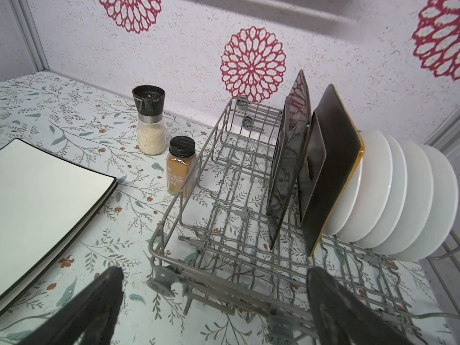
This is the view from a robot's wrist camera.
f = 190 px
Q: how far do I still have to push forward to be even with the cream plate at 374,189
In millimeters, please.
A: 159 millimeters
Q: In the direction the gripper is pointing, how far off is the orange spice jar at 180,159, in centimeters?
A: 22.6 centimeters
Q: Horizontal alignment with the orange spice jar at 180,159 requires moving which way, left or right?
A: left
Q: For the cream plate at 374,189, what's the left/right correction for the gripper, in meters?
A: right 0.219 meters
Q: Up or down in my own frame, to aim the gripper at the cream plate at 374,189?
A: down
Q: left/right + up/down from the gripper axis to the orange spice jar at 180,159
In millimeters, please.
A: left 54 millimeters; down 44 millimeters
